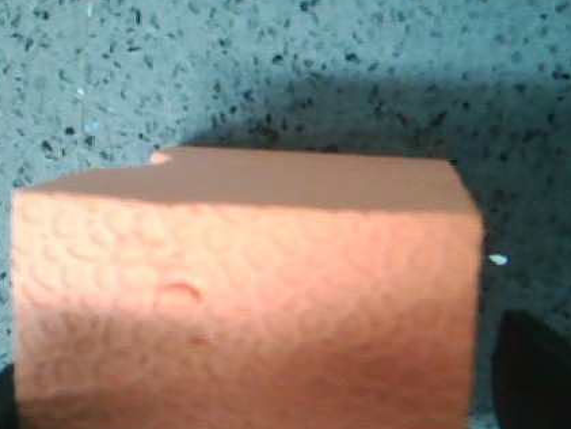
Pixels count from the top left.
**the depth at the spot at pixel (x=124, y=151)? [centimetres]**
~15.2 cm.

**how far apart the spot at pixel (x=309, y=262) and the spot at pixel (x=124, y=151)
[centimetres]**
~8.3 cm.

**Where along the depth axis is the spot at pixel (x=309, y=262), counting from the camera? [centimetres]**
~8.2 cm.

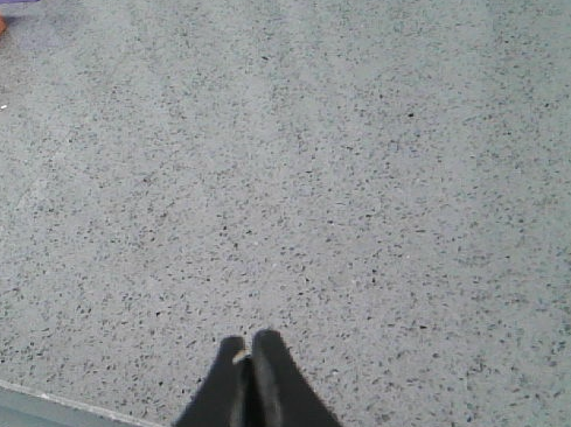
**the depth at the spot at pixel (x=50, y=312)? [centimetres]**
~30.7 cm.

**how far apart the spot at pixel (x=487, y=67) and the spot at pixel (x=520, y=364)
[centimetres]**
~20.2 cm.

**Where along the depth axis is the spot at pixel (x=444, y=130), counting from the camera? [centimetres]**
~34.4 cm.

